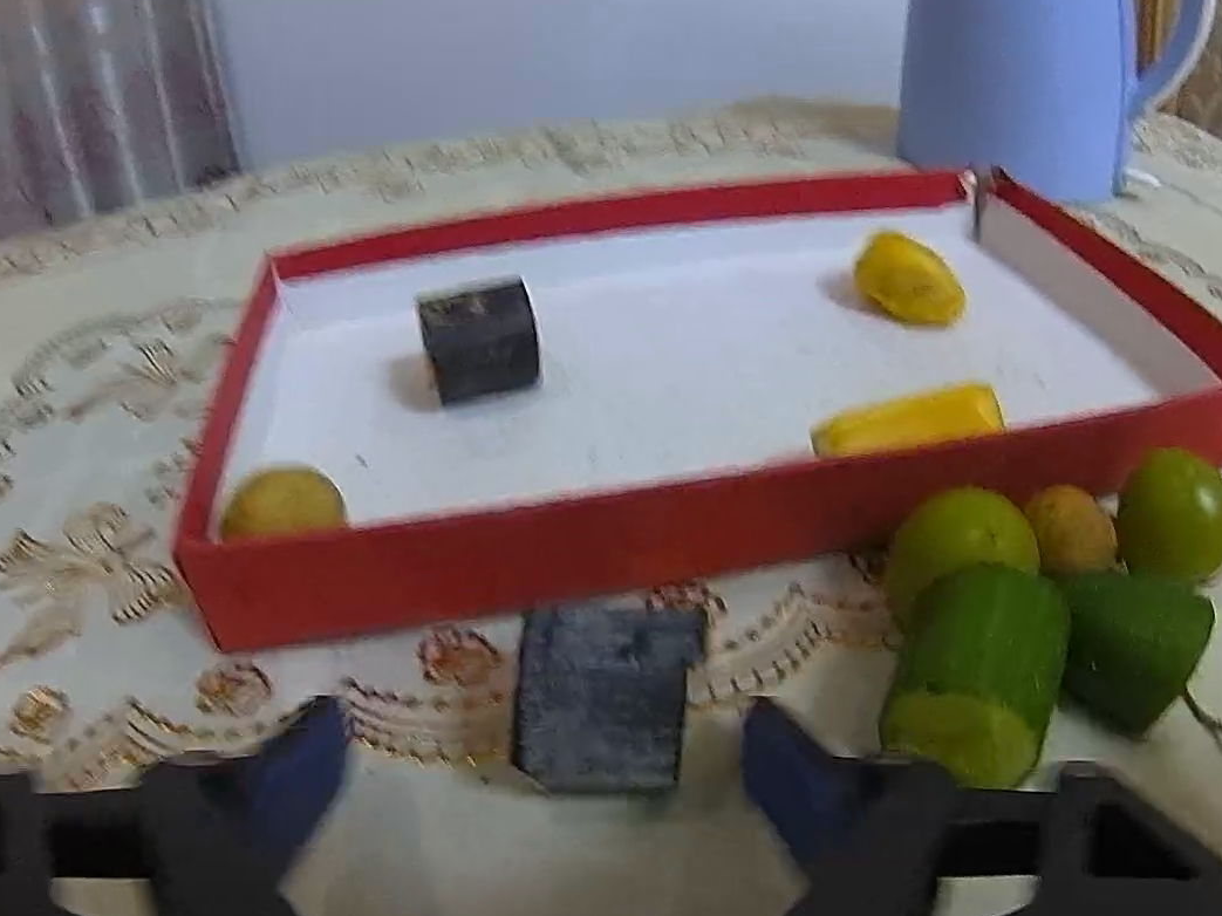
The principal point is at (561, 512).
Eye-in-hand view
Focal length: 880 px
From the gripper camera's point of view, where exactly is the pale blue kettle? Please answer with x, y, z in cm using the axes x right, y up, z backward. [26.7, 28.2, -38.7]
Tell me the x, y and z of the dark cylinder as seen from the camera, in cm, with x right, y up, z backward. [-2.0, 4.8, -25.9]
